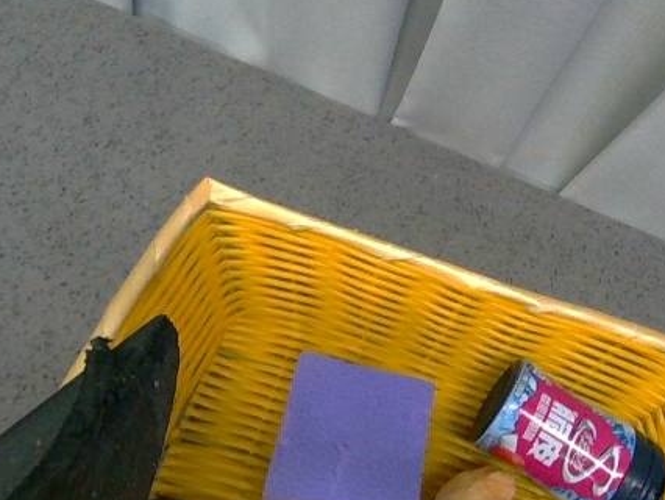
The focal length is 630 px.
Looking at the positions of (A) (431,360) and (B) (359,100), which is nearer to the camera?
(A) (431,360)

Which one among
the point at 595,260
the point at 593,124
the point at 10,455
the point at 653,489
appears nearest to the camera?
the point at 10,455

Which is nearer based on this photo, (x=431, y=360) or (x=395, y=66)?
(x=431, y=360)

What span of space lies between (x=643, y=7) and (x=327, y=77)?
0.648 ft

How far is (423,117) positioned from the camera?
40.4 cm

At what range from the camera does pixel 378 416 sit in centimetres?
25.0

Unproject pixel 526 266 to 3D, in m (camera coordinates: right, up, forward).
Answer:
(0.121, -0.010, 0.381)

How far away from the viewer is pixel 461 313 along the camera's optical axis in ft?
1.009

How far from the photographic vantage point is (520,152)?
1.324 ft

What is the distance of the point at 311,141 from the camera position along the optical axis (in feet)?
1.325

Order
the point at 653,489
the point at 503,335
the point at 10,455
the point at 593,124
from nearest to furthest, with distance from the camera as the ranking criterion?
the point at 10,455, the point at 653,489, the point at 503,335, the point at 593,124

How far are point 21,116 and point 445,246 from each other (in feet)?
0.870

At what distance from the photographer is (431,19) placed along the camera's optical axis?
0.361m

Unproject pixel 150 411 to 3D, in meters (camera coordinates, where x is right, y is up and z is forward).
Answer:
(-0.026, -0.023, 0.090)

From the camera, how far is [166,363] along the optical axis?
3.77 inches

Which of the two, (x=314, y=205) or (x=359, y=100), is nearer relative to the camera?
(x=314, y=205)

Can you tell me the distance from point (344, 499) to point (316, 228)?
0.403 feet

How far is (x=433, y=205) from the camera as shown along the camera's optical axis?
0.393 m

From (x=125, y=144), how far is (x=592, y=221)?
11.98 inches

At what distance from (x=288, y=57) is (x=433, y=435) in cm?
25.5

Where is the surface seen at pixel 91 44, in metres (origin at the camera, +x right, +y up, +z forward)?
(-0.159, 0.135, 0.415)

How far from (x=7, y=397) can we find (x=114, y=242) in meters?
0.092

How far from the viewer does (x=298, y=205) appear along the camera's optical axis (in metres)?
0.376
